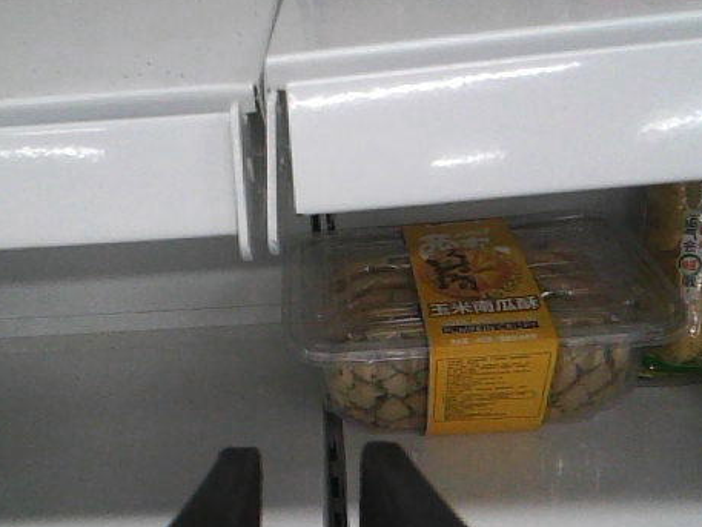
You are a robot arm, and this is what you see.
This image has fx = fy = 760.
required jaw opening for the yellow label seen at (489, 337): 7.4 cm
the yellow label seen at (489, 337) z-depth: 43.5 cm
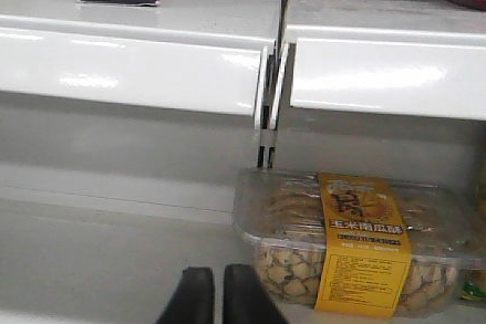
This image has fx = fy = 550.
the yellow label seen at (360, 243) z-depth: 48.2 cm
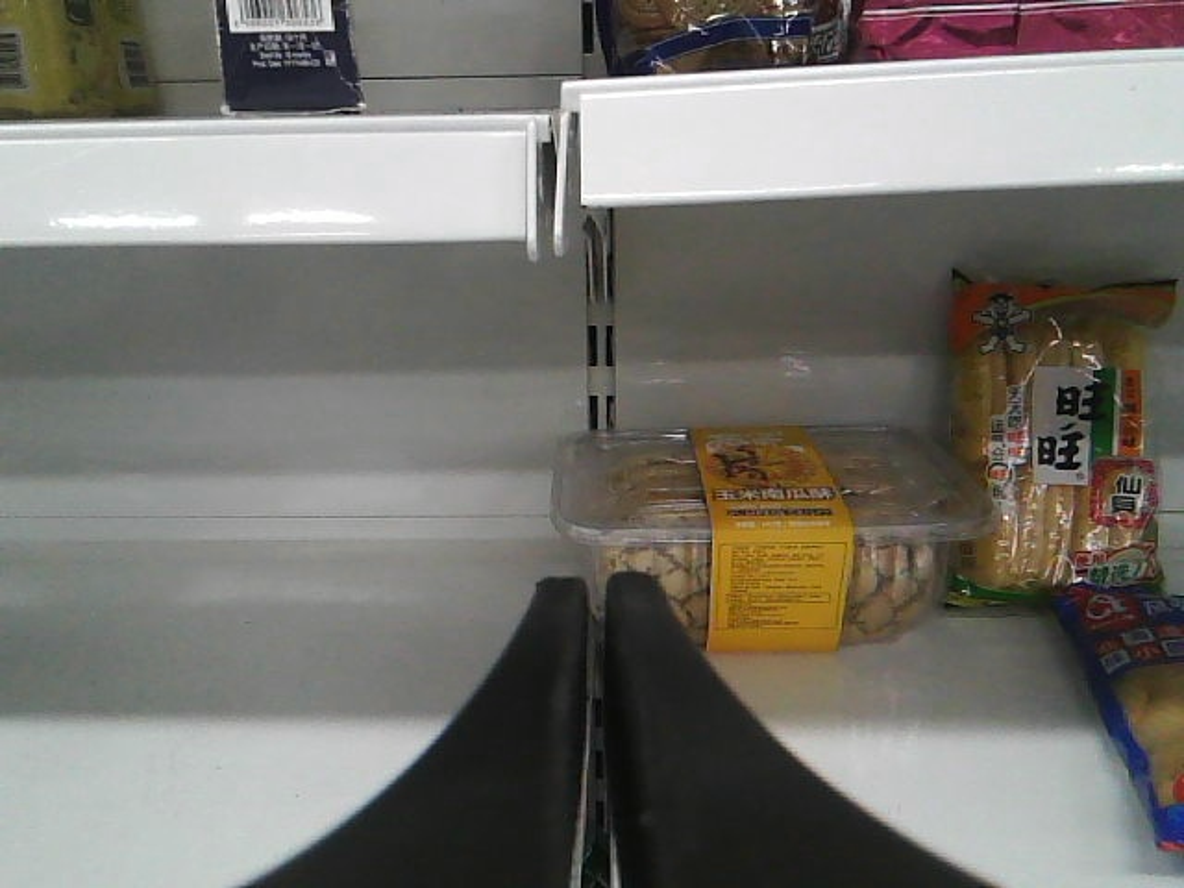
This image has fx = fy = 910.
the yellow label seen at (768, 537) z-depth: 47.4 cm
